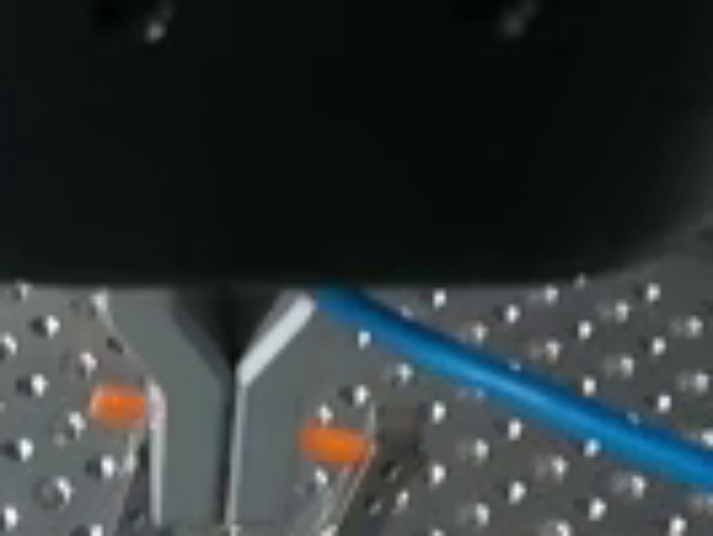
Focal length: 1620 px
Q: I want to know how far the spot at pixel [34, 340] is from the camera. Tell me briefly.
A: Maybe 39.5 cm.
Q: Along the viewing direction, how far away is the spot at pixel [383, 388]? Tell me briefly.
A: Depth: 41.6 cm.
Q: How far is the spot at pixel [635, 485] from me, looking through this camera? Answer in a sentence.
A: I'd say 41.9 cm.
